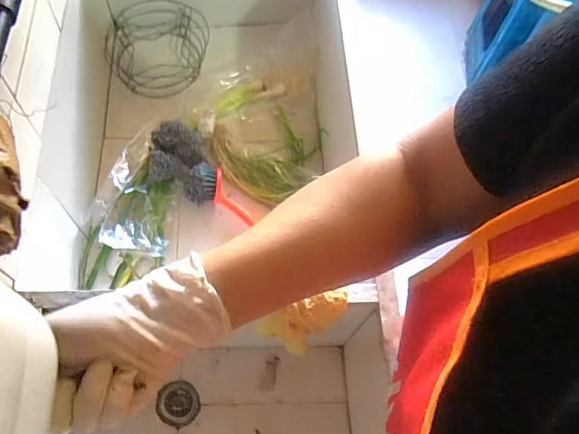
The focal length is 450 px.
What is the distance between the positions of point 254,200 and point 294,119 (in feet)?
0.662

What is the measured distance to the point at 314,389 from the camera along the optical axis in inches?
25.14

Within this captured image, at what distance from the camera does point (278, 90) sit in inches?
35.41

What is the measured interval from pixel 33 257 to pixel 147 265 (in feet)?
0.619

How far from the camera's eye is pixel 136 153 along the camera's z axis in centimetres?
80.5

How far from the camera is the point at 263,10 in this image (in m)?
0.983

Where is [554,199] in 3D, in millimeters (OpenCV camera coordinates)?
(104, -6, 197)

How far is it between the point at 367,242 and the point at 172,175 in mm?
543

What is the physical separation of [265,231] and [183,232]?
1.556 ft

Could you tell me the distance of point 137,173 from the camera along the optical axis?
787mm

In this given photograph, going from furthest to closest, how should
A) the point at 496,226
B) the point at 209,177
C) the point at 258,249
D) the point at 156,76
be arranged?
the point at 156,76 > the point at 209,177 > the point at 258,249 > the point at 496,226

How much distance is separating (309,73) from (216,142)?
0.224 metres

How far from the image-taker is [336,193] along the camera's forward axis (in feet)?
0.999

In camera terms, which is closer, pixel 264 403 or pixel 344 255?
pixel 344 255

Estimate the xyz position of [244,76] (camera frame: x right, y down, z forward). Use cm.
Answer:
(-9.1, -26.6, 91.4)

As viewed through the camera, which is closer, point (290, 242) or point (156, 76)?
point (290, 242)

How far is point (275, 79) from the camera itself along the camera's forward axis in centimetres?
90.5

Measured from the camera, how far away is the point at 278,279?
29.0cm

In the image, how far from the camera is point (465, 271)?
229 millimetres

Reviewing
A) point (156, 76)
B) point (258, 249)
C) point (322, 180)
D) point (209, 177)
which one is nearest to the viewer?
point (258, 249)

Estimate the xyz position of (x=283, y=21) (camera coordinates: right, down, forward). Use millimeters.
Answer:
(-19, -398, 1003)

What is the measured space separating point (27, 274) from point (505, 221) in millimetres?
712

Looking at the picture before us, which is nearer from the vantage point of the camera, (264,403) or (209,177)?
(264,403)
